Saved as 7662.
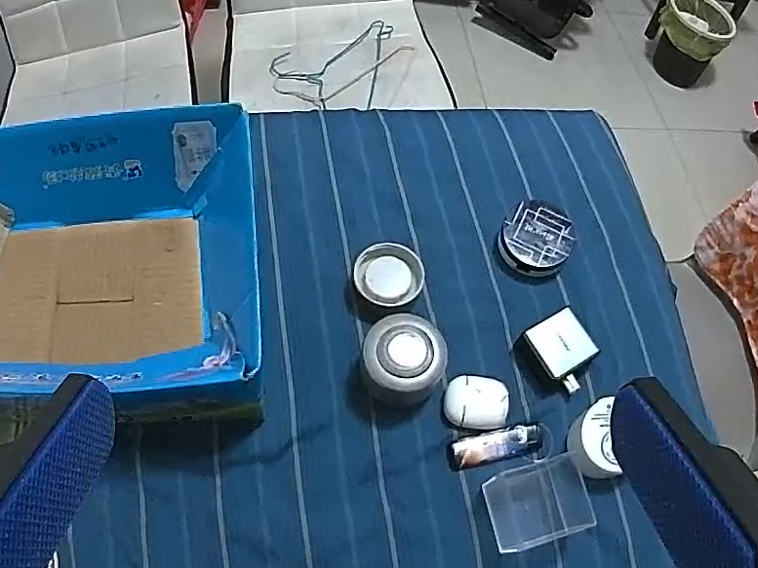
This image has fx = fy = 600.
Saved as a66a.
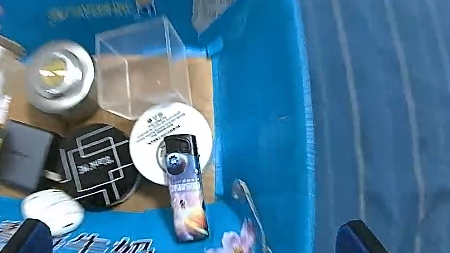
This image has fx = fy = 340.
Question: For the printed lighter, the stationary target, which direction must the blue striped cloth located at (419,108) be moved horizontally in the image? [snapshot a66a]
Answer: left

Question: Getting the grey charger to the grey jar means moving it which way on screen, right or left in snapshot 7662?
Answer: left

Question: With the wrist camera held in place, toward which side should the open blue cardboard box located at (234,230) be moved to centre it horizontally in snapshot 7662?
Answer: right

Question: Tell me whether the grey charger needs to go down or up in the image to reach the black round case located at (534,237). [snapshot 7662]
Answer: up

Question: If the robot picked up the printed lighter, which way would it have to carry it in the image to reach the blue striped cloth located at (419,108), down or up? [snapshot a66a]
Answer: up

